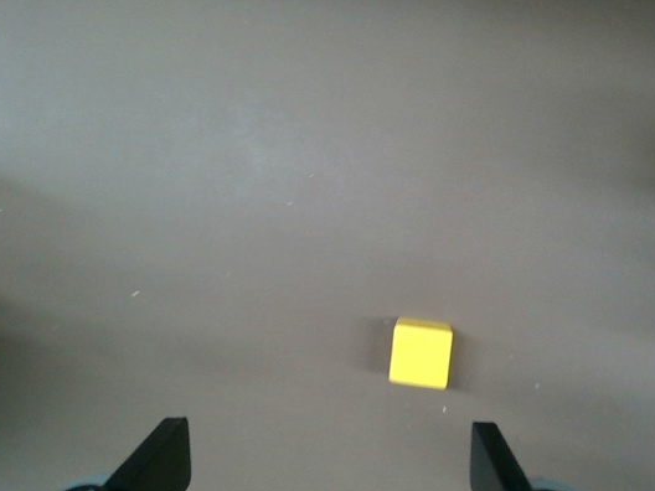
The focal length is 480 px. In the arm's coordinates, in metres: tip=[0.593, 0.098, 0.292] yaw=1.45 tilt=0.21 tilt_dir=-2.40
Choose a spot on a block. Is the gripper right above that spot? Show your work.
Block: pixel (421, 353)
Going straight down, the gripper lands at: (397, 333)
Offset right in the image ~ 0.019 m
Offset up in the image ~ -0.018 m
Image right, in the arm's axes = (cos(yaw), sin(yaw)) = (cos(1.45), sin(1.45)) = (0.121, 0.993)
Image up, in the arm's axes = (-sin(yaw), cos(yaw)) = (-0.993, 0.121)
Move = offset right * image right + offset up * image up = 0.019 * (0.121, 0.993) + (-0.018) * (-0.993, 0.121) = (0.020, 0.017) m
Target = tip + move = (0.593, 0.098) + (0.020, 0.017) = (0.613, 0.115) m
Distance to move = sqrt(0.020**2 + 0.017**2) = 0.026 m
Lined up (within 0.02 m)? 0.026 >= 0.02, so no
